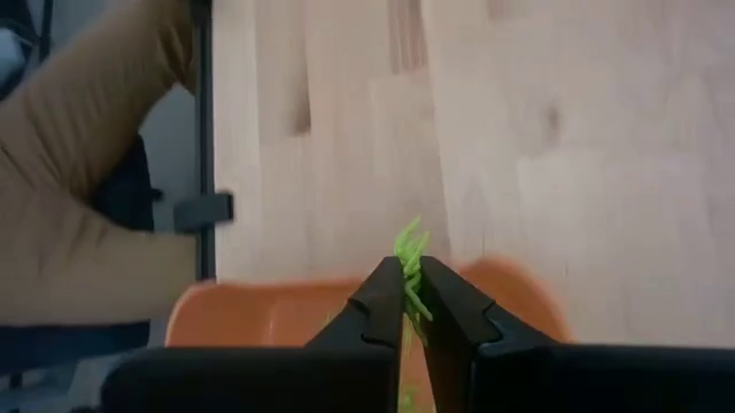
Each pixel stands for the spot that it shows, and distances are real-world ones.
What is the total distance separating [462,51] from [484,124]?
59 millimetres

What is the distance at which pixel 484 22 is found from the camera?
0.876 ft

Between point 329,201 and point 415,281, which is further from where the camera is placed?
point 329,201

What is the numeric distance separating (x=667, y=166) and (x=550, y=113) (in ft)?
0.24

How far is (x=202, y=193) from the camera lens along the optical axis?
0.35 m

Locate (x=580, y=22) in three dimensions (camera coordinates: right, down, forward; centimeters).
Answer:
(13.9, -12.3, 24.3)

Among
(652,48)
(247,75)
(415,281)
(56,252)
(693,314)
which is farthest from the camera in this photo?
(56,252)

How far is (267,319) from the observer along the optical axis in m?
0.26

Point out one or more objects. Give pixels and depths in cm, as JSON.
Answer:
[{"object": "orange tray", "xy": [254, 316], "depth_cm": 25.5}, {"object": "little lime-green spiky trinket", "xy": [409, 263], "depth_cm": 10.1}]

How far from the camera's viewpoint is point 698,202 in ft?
0.69

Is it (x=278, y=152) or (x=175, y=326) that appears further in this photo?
(x=278, y=152)

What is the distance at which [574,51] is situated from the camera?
24.3 cm

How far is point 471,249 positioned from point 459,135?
0.08m

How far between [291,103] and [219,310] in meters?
0.18

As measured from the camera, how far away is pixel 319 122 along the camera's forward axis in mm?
309

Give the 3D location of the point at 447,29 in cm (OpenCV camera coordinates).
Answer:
(5.9, -13.4, 27.7)

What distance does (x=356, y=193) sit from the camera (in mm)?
290

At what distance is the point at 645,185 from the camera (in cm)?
22.1
